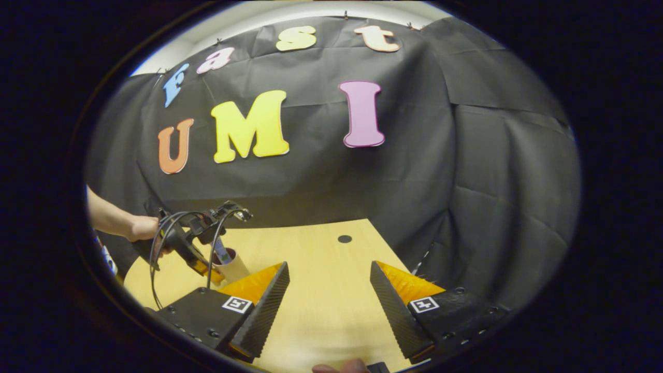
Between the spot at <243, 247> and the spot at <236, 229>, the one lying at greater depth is the spot at <236, 229>.
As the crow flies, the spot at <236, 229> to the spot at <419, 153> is eighty-seven centimetres.
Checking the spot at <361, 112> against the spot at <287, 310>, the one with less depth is the spot at <287, 310>.
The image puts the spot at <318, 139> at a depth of fifty-nine centimetres.
